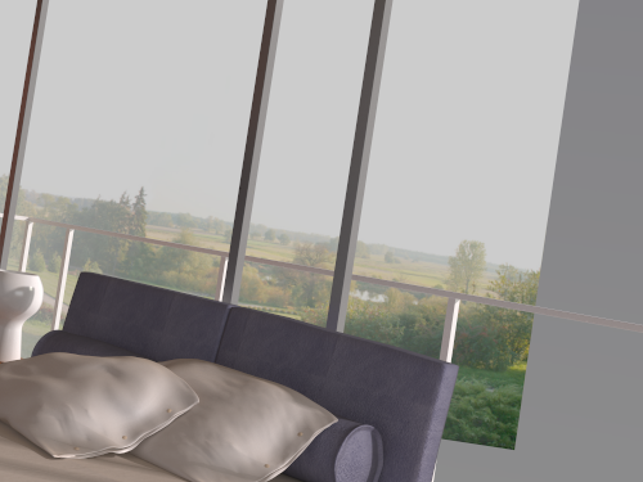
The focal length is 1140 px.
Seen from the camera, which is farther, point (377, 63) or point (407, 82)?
point (407, 82)

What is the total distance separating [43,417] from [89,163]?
799 inches

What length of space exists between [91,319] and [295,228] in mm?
19234

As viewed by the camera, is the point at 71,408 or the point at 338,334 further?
the point at 338,334

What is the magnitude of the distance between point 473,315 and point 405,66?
525 centimetres

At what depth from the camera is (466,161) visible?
77.4ft

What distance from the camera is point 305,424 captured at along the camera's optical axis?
2.95m

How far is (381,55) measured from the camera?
3855 mm

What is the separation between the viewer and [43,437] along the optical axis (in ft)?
9.39

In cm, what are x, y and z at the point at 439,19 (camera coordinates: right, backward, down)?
(239, -2350, -452)

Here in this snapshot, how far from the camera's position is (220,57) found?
75.4 feet

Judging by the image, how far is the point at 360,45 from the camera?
23320 mm

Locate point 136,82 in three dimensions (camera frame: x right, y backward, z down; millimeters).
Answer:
(-3733, -22803, -3208)

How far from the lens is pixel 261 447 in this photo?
9.50 feet

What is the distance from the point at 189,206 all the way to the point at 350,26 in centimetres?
492

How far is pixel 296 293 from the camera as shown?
2324 cm

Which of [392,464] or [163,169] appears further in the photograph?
[163,169]

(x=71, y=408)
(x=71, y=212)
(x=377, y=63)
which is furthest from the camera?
(x=71, y=212)

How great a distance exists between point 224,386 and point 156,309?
2.43 ft

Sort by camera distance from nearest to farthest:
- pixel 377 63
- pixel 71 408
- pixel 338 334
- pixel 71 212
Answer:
pixel 71 408
pixel 338 334
pixel 377 63
pixel 71 212

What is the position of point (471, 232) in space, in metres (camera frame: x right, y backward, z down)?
(3.01, -23.64, -0.19)

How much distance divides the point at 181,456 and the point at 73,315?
4.46 ft

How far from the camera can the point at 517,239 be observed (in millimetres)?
23736
